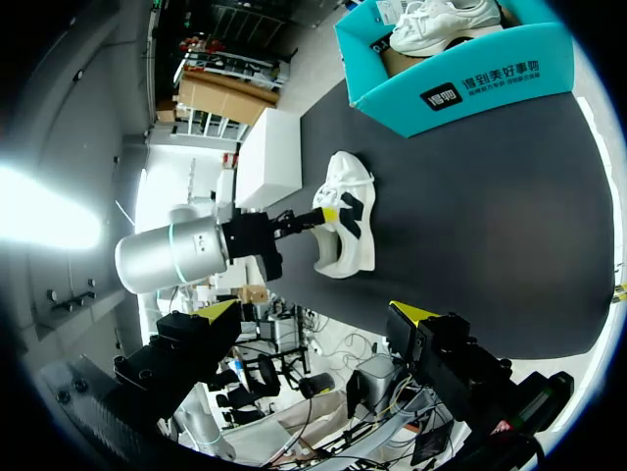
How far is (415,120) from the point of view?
29.1cm

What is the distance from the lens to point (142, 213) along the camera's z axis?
3.392 m

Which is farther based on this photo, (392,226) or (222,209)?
(222,209)

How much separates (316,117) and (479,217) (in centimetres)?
58.3

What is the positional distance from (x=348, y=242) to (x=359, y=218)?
2.32 inches

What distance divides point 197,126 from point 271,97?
247.2 cm

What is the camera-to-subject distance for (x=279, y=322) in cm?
195.8

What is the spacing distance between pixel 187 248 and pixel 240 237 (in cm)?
8.5

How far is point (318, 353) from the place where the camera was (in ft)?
6.058

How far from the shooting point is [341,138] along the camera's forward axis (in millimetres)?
528

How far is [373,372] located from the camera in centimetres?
93.2

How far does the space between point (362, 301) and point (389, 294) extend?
0.081m

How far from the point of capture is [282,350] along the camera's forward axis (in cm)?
195.3

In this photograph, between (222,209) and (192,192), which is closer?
(222,209)

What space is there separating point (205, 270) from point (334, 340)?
1.731 metres

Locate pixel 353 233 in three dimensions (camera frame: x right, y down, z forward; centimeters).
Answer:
(7.6, 0.3, 41.2)

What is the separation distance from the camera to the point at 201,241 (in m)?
0.268

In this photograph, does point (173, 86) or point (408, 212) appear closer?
point (408, 212)

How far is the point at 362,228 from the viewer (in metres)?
0.429

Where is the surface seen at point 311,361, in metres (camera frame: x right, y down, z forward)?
(-0.045, 1.457, 2.003)

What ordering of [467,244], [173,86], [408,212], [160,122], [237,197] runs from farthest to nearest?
1. [160,122]
2. [173,86]
3. [237,197]
4. [408,212]
5. [467,244]

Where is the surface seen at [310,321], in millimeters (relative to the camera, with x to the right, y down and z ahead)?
(-52, 937, 2029)

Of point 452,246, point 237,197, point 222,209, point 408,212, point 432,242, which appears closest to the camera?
point 452,246
